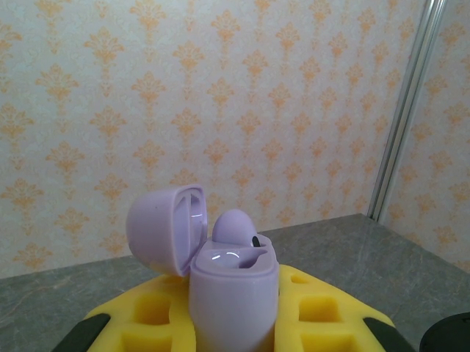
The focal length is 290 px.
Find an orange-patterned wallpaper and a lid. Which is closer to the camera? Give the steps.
Orange-patterned wallpaper: pixel (258, 100), depth: about 62.6 cm
Lid: pixel (167, 219), depth: about 6.0 cm
Comparison: 6.0 < 62.6
Closer to the camera: lid
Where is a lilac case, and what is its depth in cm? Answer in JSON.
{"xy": [233, 274], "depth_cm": 5.8}
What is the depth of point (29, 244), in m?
0.52
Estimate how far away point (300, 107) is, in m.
0.68
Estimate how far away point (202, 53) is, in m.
0.54
